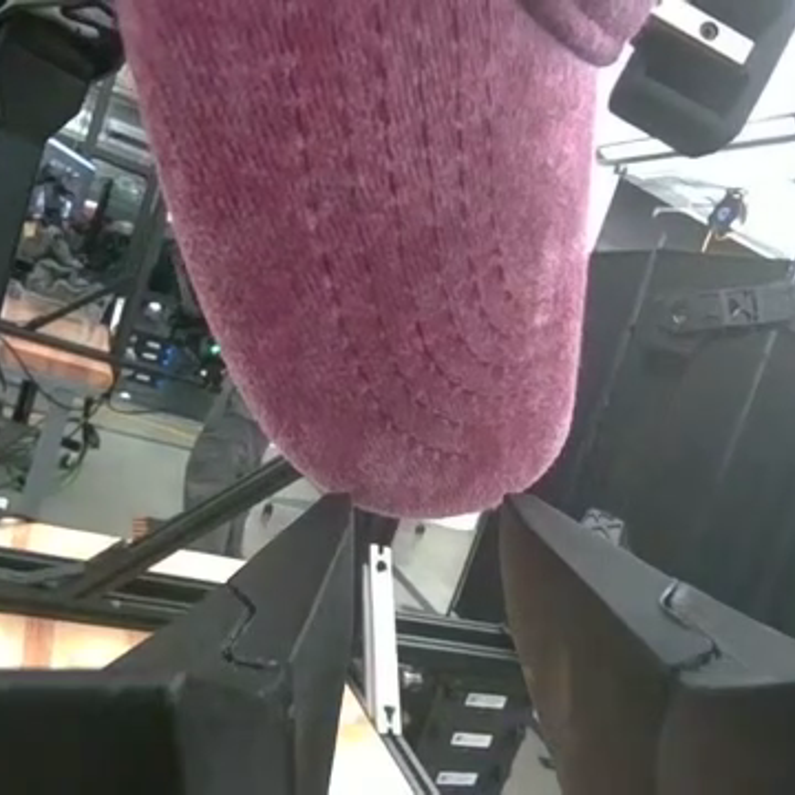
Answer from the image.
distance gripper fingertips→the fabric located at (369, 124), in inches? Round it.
about 2in

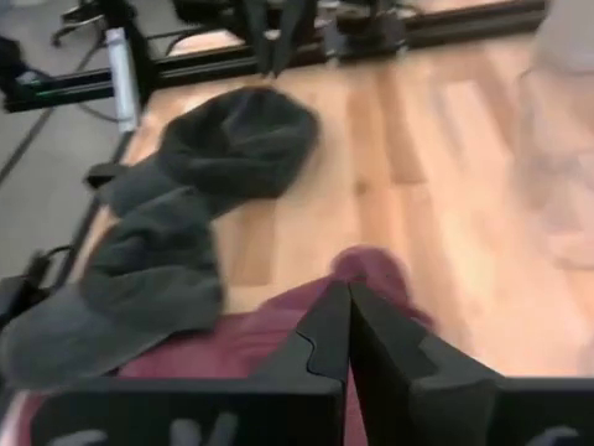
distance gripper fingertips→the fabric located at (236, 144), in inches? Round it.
about 16in

